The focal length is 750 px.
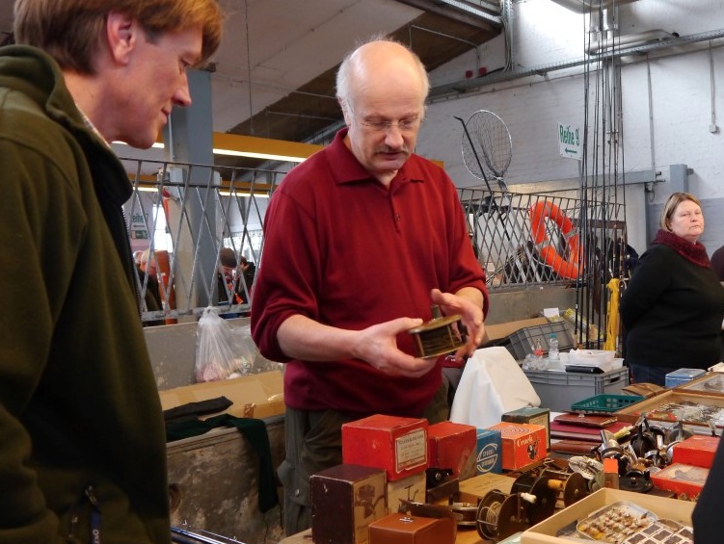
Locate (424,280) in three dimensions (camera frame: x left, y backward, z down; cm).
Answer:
(-14, -166, 2)

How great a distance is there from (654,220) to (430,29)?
395 centimetres

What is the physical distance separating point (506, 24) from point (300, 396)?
9736mm

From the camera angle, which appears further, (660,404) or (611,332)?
(611,332)

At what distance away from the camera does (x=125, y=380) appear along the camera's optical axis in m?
0.81

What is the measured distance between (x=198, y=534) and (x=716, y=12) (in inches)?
352

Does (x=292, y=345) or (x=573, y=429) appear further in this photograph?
(x=573, y=429)

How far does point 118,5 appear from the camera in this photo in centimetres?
84

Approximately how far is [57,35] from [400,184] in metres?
0.94

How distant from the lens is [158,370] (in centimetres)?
318

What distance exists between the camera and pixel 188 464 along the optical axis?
2.46 m

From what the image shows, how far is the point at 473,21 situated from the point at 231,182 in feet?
23.9

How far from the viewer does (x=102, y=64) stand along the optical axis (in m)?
0.86

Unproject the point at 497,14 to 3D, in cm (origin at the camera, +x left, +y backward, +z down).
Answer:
(-186, -1031, -352)

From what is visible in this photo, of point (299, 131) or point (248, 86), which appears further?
point (299, 131)

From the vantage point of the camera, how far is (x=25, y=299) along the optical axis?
0.69 meters

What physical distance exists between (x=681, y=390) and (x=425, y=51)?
30.2ft

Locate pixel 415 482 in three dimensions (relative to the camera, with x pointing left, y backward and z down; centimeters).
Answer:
(-9, -129, 36)

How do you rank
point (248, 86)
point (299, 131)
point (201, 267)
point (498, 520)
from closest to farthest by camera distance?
point (498, 520) → point (201, 267) → point (248, 86) → point (299, 131)

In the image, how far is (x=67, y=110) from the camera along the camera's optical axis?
776 mm

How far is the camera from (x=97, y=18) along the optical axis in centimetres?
84

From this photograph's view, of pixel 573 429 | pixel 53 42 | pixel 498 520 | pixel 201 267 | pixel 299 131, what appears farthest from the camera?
pixel 299 131

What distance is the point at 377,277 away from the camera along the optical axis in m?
1.58
